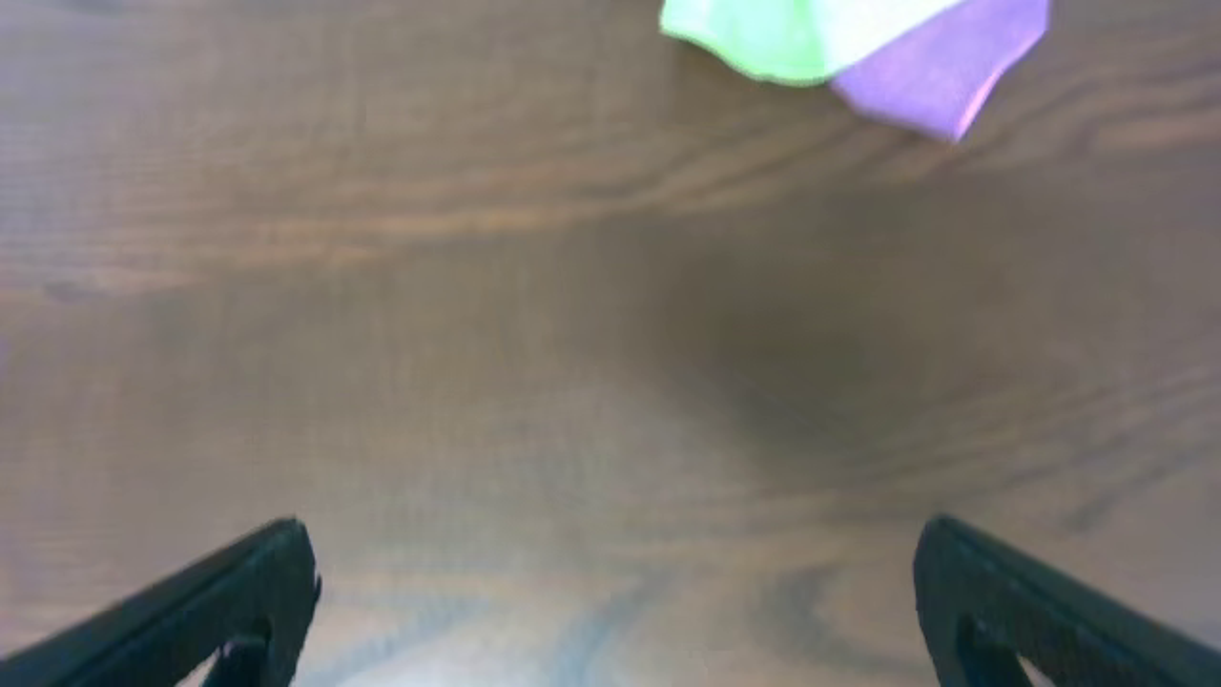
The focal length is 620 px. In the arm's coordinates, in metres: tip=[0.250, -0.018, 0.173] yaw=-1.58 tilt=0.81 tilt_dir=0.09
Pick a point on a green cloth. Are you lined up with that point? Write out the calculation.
Green cloth: pixel (790, 41)
Spot straight below the gripper: (648, 580)
Gap right in the image ≈ 0.082 m
Gap up in the image ≈ 0.268 m
Image right, in the arm's axes = (cos(yaw), sin(yaw)) = (cos(-1.58), sin(-1.58)) = (-0.009, -1.000)
Image up, in the arm's axes = (-sin(yaw), cos(yaw)) = (1.000, -0.009)
Move = gap right * image right + gap up * image up = 0.082 * (-0.009, -1.000) + 0.268 * (1.000, -0.009) = (0.267, -0.084) m
Goal = tip + move = (0.250, -0.018) + (0.267, -0.084) = (0.517, -0.102) m
Distance to move = sqrt(0.267^2 + (-0.084)^2) = 0.280 m
Lined up (within 0.02 m)? 0.280 >= 0.02, so no
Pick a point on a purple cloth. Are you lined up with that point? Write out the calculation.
Purple cloth: pixel (918, 86)
Spot straight below the gripper: (648, 580)
Gap right in the image ≈ 0.139 m
Gap up in the image ≈ 0.229 m
Image right, in the arm's axes = (cos(yaw), sin(yaw)) = (cos(-1.58), sin(-1.58)) = (-0.009, -1.000)
Image up, in the arm's axes = (-sin(yaw), cos(yaw)) = (1.000, -0.009)
Move = gap right * image right + gap up * image up = 0.139 * (-0.009, -1.000) + 0.229 * (1.000, -0.009) = (0.228, -0.141) m
Goal = tip + move = (0.250, -0.018) + (0.228, -0.141) = (0.478, -0.159) m
Distance to move = sqrt(0.228^2 + (-0.141)^2) = 0.268 m
Lined up (within 0.02 m)? 0.268 >= 0.02, so no
